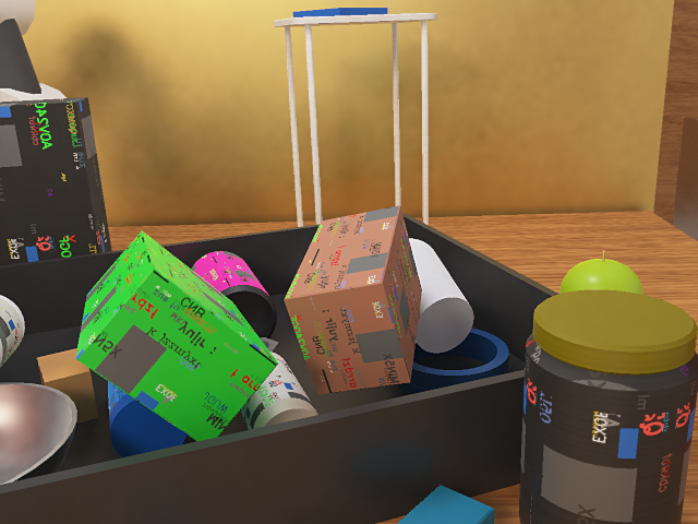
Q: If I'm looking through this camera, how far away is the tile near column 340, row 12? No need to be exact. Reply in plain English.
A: Looks like 0.78 m.
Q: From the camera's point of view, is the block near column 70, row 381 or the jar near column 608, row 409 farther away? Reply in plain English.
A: The block is the farther one.
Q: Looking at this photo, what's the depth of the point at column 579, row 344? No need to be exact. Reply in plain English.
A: Somewhere near 0.32 m.
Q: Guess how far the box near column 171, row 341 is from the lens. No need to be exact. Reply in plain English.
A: About 0.38 m from the camera.
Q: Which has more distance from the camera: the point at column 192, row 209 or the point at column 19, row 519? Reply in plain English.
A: The point at column 192, row 209 is further away.
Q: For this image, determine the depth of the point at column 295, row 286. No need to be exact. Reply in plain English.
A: I'd estimate 0.44 m.
